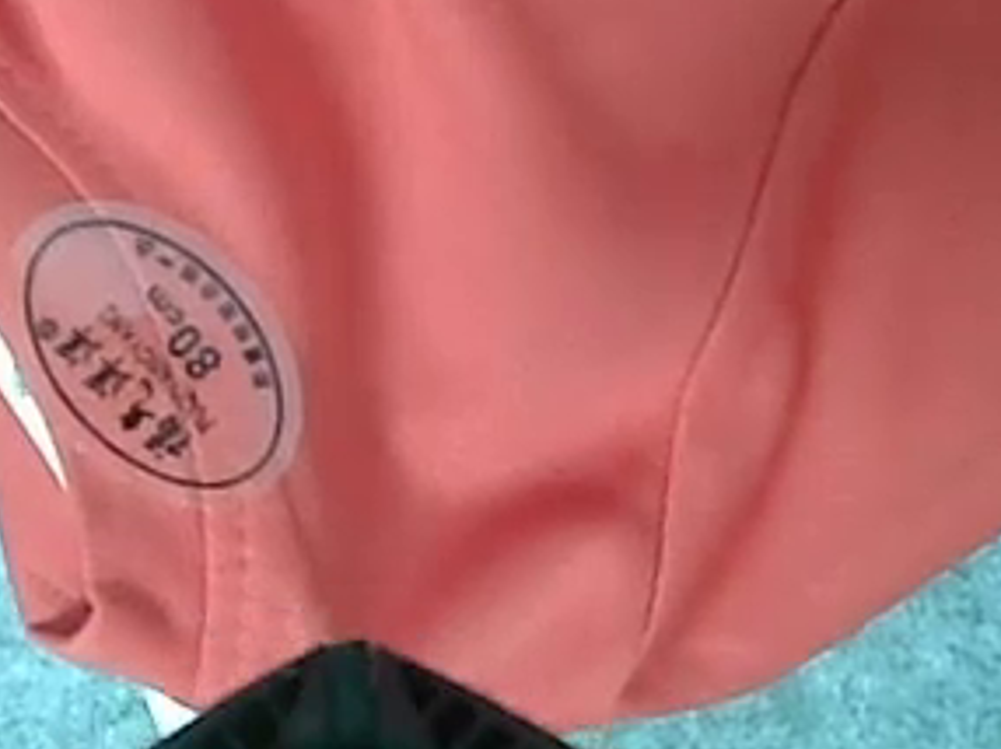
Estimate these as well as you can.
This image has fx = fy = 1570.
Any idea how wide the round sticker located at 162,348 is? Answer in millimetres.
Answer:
22 millimetres
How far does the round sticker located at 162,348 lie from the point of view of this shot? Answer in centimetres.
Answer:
17.1 centimetres
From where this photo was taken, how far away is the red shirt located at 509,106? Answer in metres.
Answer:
0.181 metres
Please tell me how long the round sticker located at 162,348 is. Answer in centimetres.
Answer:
3.6 centimetres
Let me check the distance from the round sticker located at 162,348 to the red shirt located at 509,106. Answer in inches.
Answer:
1.9 inches
